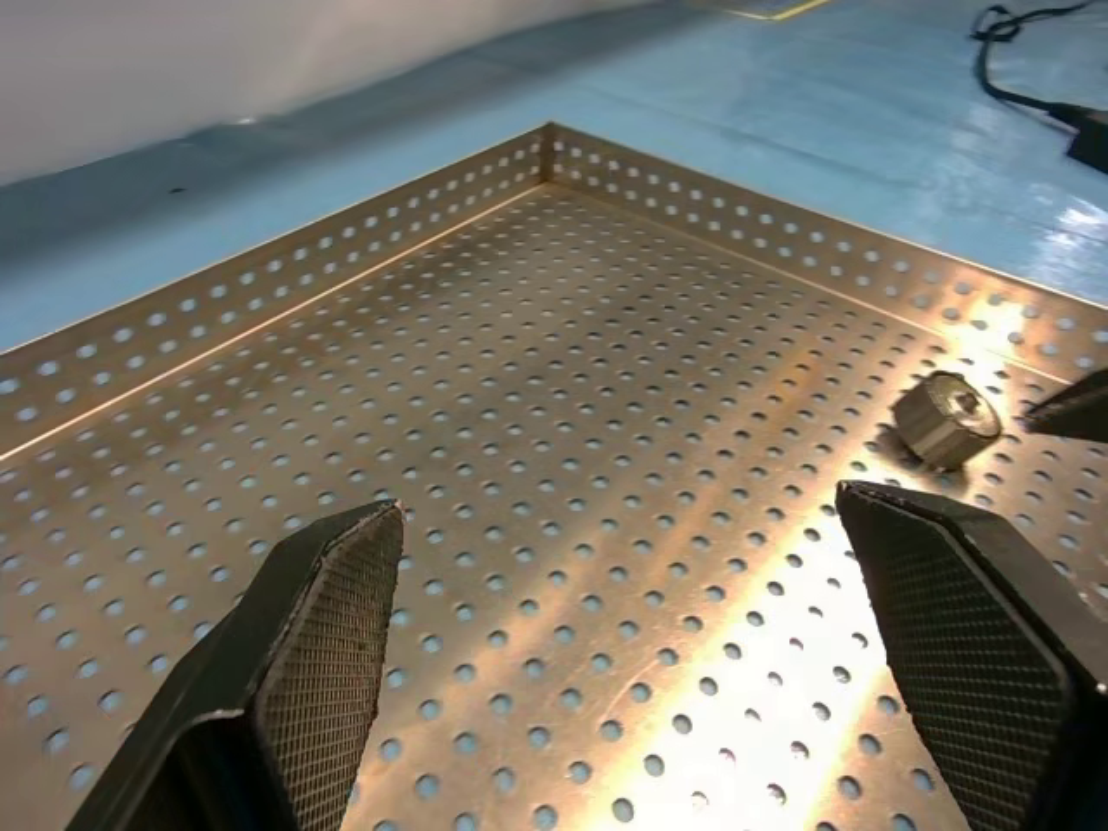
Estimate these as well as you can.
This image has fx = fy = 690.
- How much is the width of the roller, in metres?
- 0.039 metres.
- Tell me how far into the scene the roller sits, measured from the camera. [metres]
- 0.271 metres.
